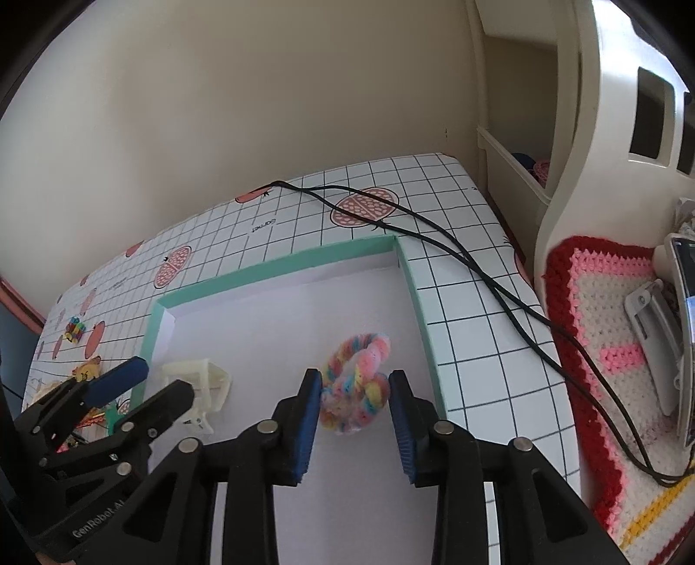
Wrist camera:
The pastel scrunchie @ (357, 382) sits 0.116 m from the camera.
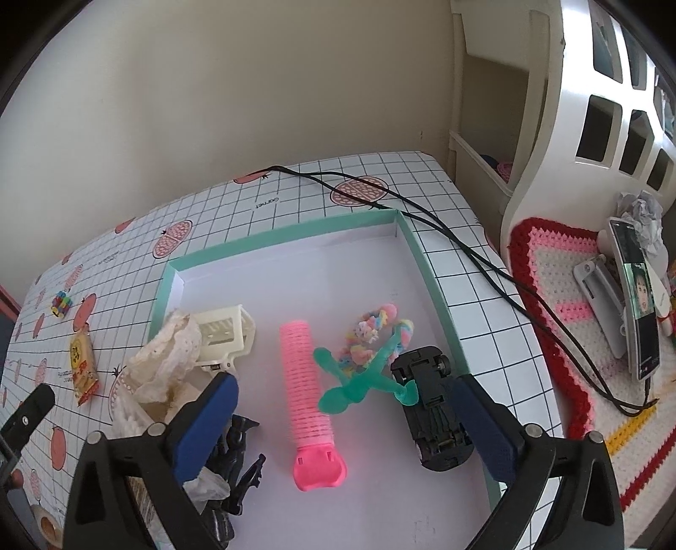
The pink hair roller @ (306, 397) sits 0.140 m from the camera.
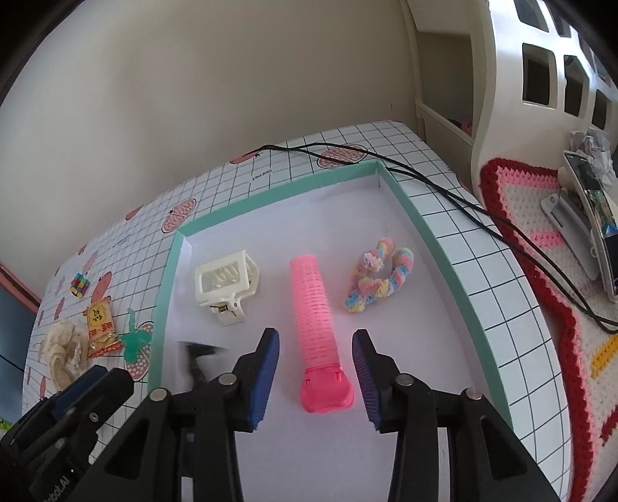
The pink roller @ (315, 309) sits 0.145 m from the camera.
